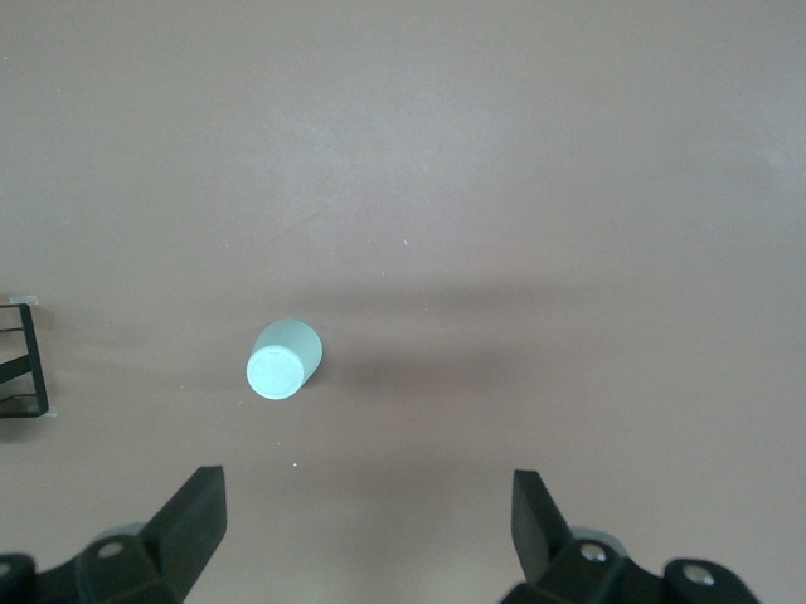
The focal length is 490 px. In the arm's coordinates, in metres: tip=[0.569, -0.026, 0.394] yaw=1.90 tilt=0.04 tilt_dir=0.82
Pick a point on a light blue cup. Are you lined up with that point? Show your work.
Light blue cup: pixel (286, 352)
Spot straight below the gripper: (386, 303)
Error right in the image ≈ -0.097 m
Error up in the image ≈ -0.034 m
Image right, in the arm's axes = (cos(yaw), sin(yaw)) = (cos(1.90), sin(1.90)) = (-0.323, 0.946)
Image up, in the arm's axes = (-sin(yaw), cos(yaw)) = (-0.946, -0.323)
Move = error right · image right + error up · image up = -0.097 · (-0.323, 0.946) + (-0.034) · (-0.946, -0.323) = (0.063, -0.081) m
Goal = tip + move = (0.569, -0.026) + (0.063, -0.081) = (0.632, -0.107) m
Distance to move = √(0.063² + (-0.081)²) = 0.103 m
Lined up (within 0.02 m)? 0.103 ≥ 0.02, so no
